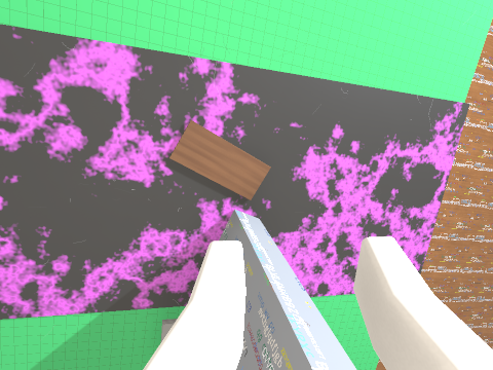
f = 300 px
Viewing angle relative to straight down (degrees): 21
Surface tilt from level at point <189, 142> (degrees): 0
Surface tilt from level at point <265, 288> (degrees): 90
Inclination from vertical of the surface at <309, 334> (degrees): 0
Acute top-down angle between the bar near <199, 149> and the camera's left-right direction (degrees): 32
